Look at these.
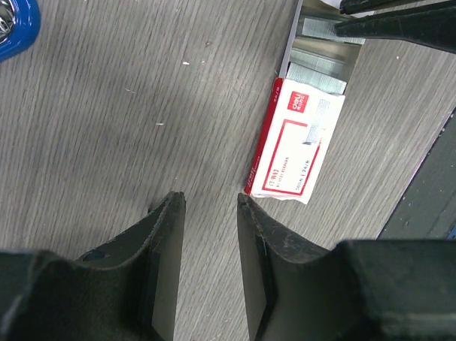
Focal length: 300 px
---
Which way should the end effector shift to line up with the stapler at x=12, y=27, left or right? left
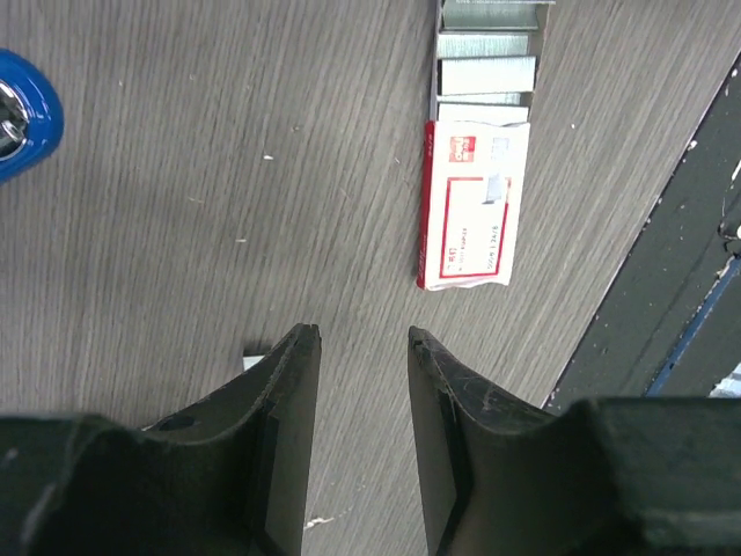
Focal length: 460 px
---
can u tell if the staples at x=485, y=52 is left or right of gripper right
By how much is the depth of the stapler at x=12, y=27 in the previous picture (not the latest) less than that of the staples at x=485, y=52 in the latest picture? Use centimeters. 3.5cm
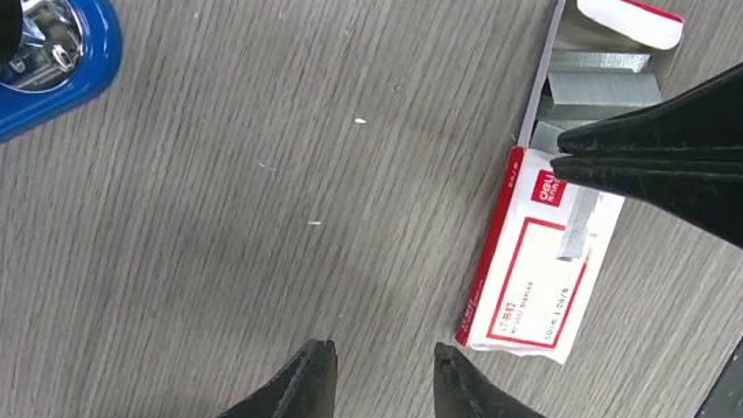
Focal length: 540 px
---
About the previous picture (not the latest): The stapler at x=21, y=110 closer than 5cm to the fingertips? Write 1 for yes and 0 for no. 0
